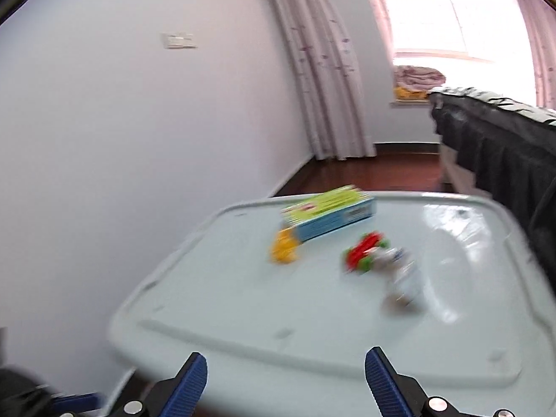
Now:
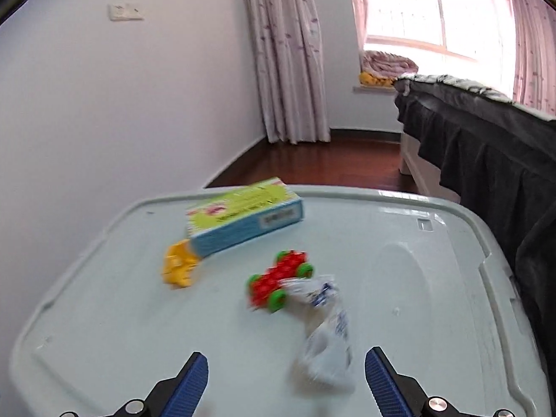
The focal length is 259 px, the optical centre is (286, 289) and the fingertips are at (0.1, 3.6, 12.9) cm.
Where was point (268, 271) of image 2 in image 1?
[357, 245]
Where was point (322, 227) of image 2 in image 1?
[389, 219]
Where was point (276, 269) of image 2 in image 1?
[363, 243]
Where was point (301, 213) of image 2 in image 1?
[373, 209]
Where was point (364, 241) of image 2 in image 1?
[420, 226]
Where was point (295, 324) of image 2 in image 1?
[380, 278]
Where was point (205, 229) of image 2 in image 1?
[304, 220]
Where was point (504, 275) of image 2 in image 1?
[523, 244]
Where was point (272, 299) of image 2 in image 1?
[362, 263]
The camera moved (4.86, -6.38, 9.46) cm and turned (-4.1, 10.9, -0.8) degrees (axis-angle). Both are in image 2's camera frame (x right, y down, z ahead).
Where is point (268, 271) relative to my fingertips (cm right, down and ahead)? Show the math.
Match in image 1: (357, 245)
Lens distortion: small
Without the rotation = (357, 245) rotated by (4.1, -10.9, 0.8) degrees = (307, 228)
Disparity in y = 228 - 271 = -43 px
Pixels from centre = 228 - 289 = -61 px
Depth = (focal length * move down - pixels from centre * move ahead) / disparity = (259 * (-6.38) - (-61) * 9.46) / (-43) = (-1652.42 - (-577.06)) / (-43) = -1075.36 / (-43) = 25.0 cm
Right of the camera = (x - centre x) * depth / focal length = (268 - 286) * 25.0 / 259 = -1.7 cm
Down from the camera = (y - centre y) * depth / focal length = (271 - 289) * 25.0 / 259 = -1.7 cm
From the fingertips = (right, down, depth) - fingertips = (-1.7, -1.7, 25.0) - (0.1, 3.6, 12.9) = (-1.8, -5.3, 12.1) cm
Would the fingertips close on that exact spot? no
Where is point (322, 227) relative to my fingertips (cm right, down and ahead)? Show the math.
Match in image 1: (389, 219)
Lens distortion: too large to triangulate
Depth by eye ≈ 30.9 cm
Right of the camera ≈ 4.4 cm
Down from the camera ≈ -7.6 cm
From the fingertips = (right, down, depth) - fingertips = (4.4, -7.6, 30.9) - (0.1, 3.6, 12.9) = (4.3, -11.2, 18.0) cm
Would the fingertips close on that exact spot? no
